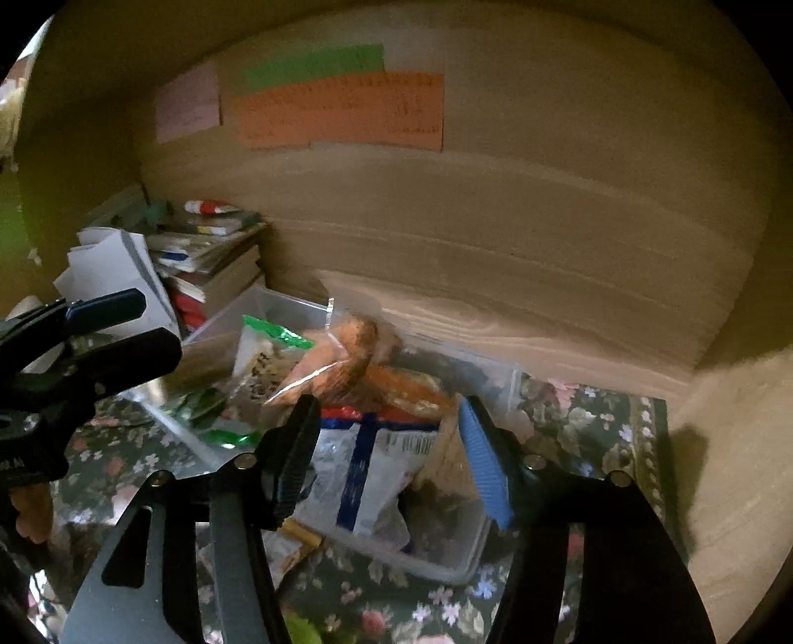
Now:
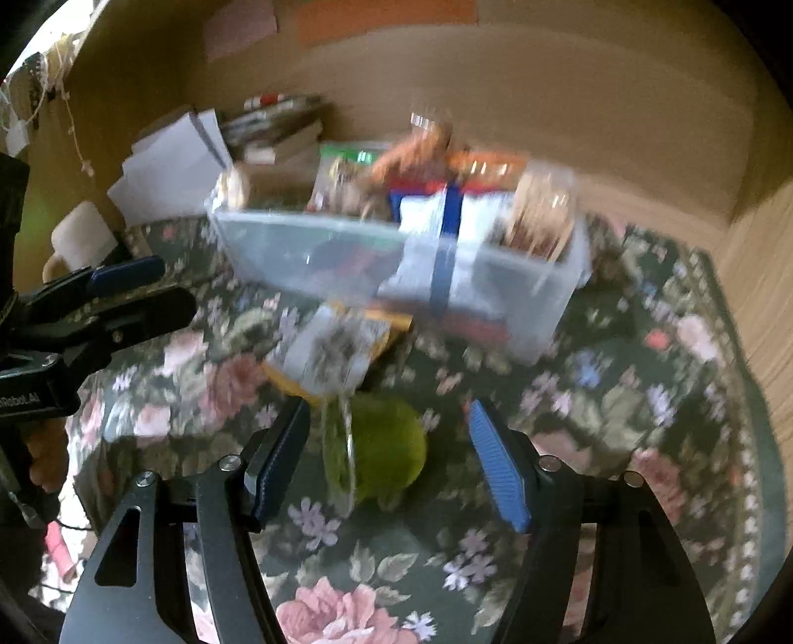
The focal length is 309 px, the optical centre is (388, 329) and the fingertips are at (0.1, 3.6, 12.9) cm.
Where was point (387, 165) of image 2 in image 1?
[300, 386]
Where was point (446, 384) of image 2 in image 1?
[349, 595]
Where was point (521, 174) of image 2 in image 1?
[444, 413]
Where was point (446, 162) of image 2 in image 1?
[365, 380]
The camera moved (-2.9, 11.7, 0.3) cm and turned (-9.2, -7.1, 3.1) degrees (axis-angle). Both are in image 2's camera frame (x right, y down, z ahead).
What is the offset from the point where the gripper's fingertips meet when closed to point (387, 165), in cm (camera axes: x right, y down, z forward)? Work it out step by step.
In image 1: (300, 386)
Lens distortion: too large to triangulate
Depth by eye ≈ 18.2 cm
Right of the camera ≈ 0.0 cm
Down from the camera ≈ -10.8 cm
Offset = (right, down, depth) - fingertips = (0.0, -10.8, 18.2) - (0.1, 3.6, 12.9) = (-0.1, -14.4, 5.3) cm
Between the fingers? no
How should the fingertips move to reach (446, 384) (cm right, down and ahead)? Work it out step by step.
In image 1: (349, 595)
Lens distortion: too large to triangulate
Depth by eye ≈ 16.7 cm
Right of the camera = (x - centre x) * depth / focal length = (446 - 388) * 16.7 / 309 = 3.1 cm
Down from the camera = (y - centre y) * depth / focal length = (384 - 329) * 16.7 / 309 = 3.0 cm
Offset = (right, down, depth) - fingertips = (3.1, 3.0, 16.7) - (0.1, 3.6, 12.9) = (3.0, -0.6, 3.8) cm
Between the fingers? no
